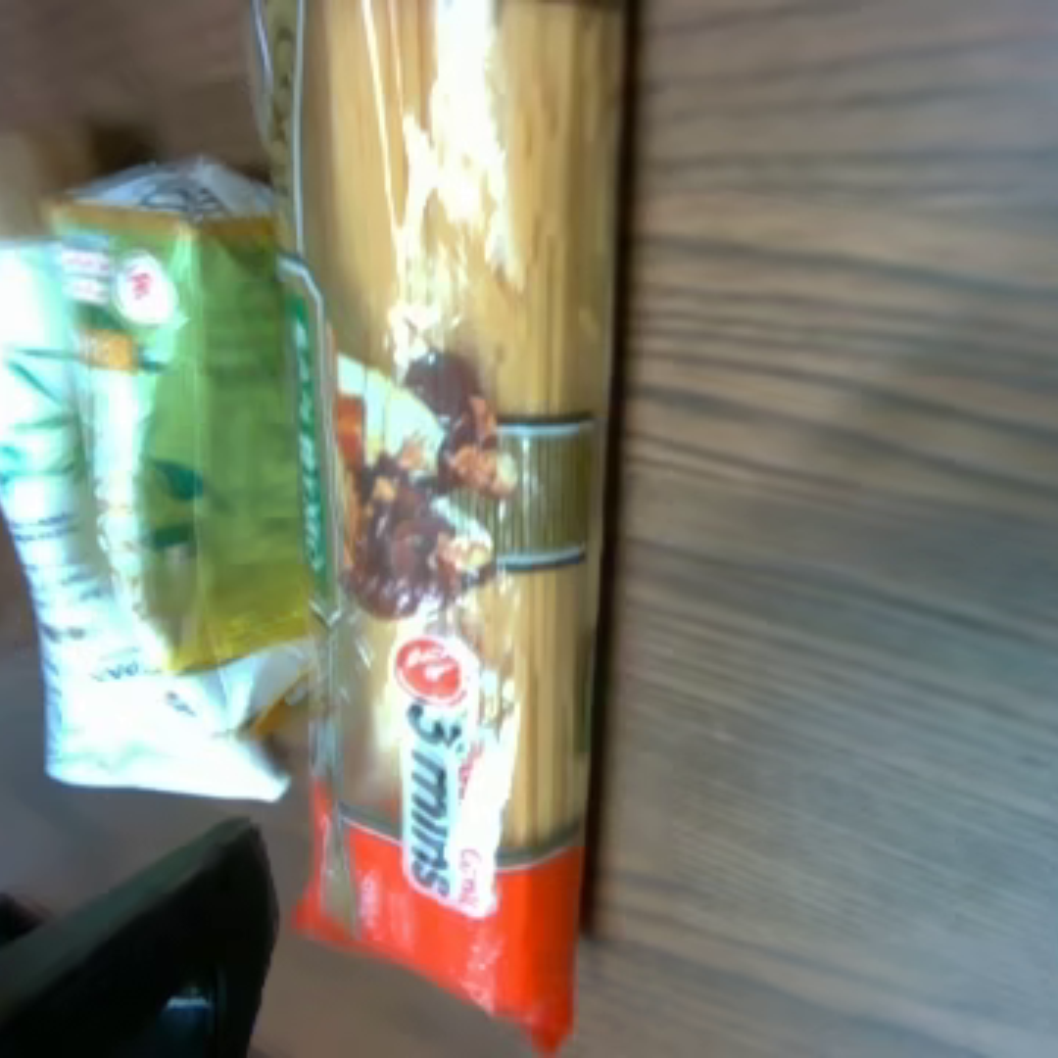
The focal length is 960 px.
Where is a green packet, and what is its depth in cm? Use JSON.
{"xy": [166, 230], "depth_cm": 20.1}
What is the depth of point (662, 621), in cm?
21.7
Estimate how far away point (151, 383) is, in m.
0.211
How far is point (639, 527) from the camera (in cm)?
21.1
